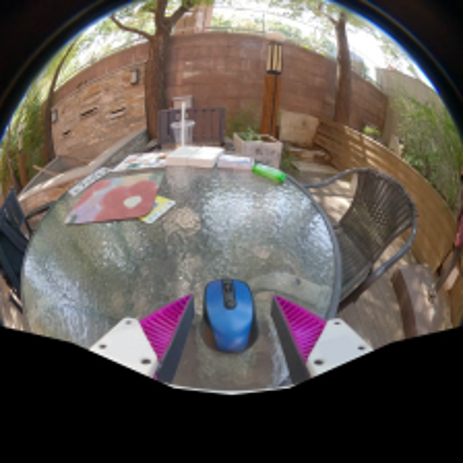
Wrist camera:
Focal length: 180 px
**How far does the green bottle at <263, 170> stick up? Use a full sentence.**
In this pose, the height of the green bottle at <263, 170> is 2.1 centimetres.

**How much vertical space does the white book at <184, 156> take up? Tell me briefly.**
The white book at <184, 156> rises 3.0 centimetres from the table.

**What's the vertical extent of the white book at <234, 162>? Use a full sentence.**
In this pose, the height of the white book at <234, 162> is 2.2 centimetres.

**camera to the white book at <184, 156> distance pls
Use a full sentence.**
The white book at <184, 156> lies at roughly 49.3 centimetres from the camera.

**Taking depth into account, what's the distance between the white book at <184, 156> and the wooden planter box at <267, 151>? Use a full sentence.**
The distance separating the white book at <184, 156> and the wooden planter box at <267, 151> is roughly 137.7 centimetres.

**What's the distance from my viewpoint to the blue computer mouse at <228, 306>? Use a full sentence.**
The range from the camera to the blue computer mouse at <228, 306> is 17.2 centimetres.

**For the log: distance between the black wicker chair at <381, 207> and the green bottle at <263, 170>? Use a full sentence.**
From the black wicker chair at <381, 207> to the green bottle at <263, 170> it is 66.2 centimetres.

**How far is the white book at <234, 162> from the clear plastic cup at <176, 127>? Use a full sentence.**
The straight-line distance between the white book at <234, 162> and the clear plastic cup at <176, 127> is 25.9 centimetres.

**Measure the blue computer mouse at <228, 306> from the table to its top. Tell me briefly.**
The blue computer mouse at <228, 306> stands 3.6 centimetres high.

